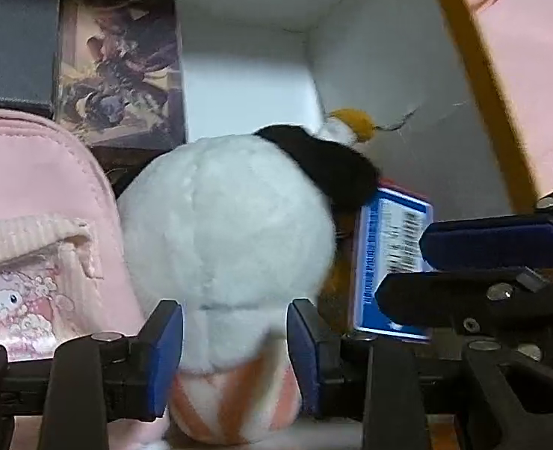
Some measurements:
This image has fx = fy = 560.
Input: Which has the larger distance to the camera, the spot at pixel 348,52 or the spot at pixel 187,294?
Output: the spot at pixel 348,52
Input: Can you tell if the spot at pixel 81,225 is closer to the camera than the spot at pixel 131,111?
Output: yes
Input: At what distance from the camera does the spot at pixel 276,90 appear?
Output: about 29.4 cm
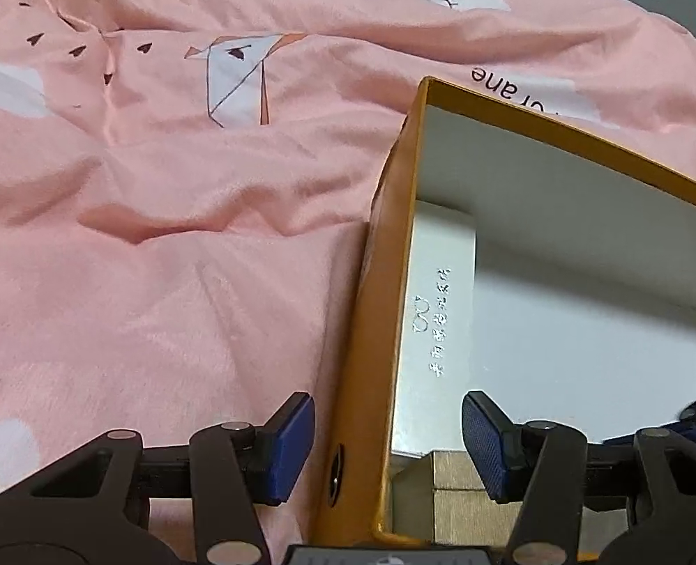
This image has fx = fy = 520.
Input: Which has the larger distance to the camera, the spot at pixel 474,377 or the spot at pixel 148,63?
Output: the spot at pixel 148,63
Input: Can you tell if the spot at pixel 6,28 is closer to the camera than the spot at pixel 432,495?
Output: no
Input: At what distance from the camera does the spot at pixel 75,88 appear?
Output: about 30.9 cm
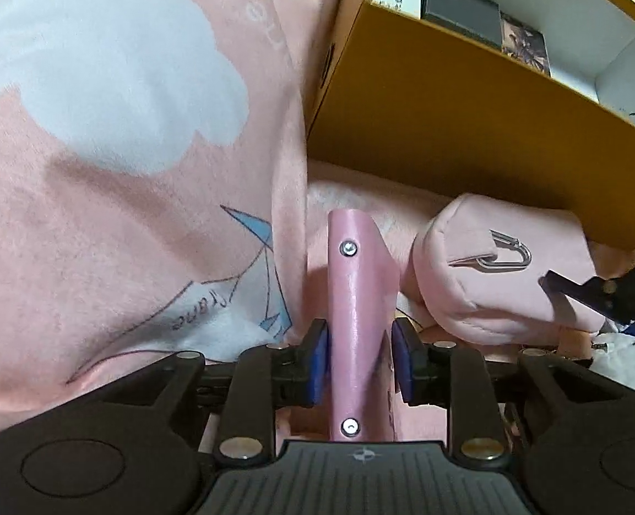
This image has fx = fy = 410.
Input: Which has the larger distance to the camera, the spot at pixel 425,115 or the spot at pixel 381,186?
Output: the spot at pixel 381,186
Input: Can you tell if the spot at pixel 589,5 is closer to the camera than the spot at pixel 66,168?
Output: no
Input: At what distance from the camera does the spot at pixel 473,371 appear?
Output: about 8.4 cm
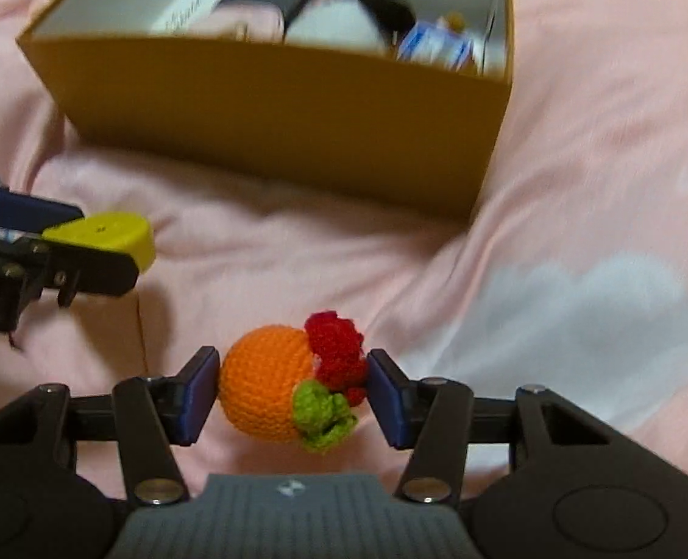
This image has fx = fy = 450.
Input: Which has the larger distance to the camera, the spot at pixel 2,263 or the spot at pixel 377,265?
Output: the spot at pixel 377,265
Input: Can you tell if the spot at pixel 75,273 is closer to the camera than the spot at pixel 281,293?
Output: yes
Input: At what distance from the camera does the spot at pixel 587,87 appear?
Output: about 21.6 cm
